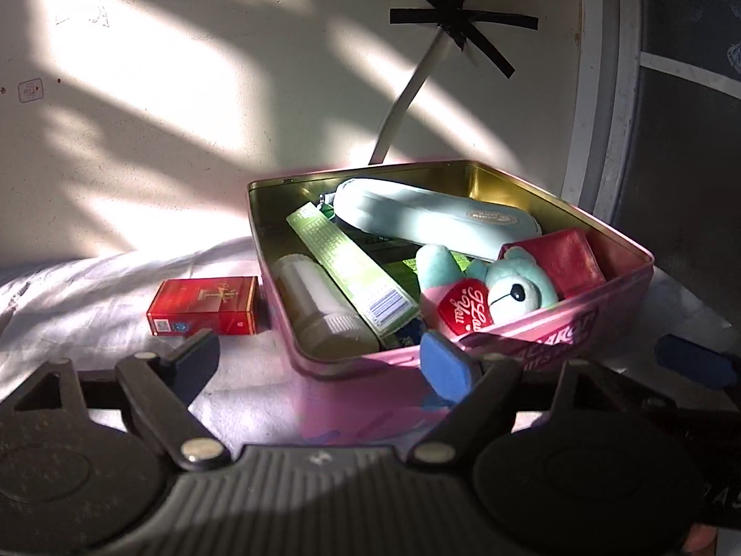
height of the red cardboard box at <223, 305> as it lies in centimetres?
2.4 cm.
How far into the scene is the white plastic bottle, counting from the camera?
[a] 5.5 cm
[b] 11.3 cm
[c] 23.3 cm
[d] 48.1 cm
[c] 23.3 cm
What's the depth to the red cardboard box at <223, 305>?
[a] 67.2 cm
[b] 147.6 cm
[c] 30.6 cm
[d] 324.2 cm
[c] 30.6 cm
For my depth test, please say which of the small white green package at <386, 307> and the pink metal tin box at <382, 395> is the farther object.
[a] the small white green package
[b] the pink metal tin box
[a] the small white green package
